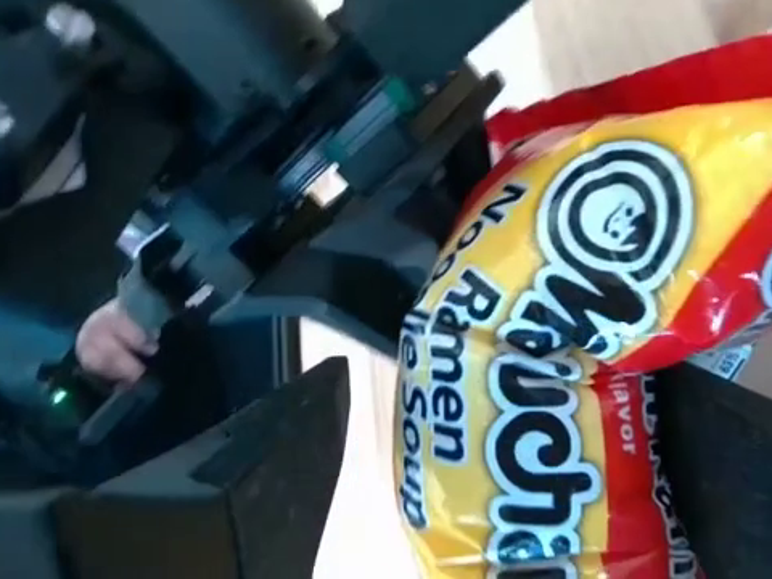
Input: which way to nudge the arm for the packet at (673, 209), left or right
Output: right
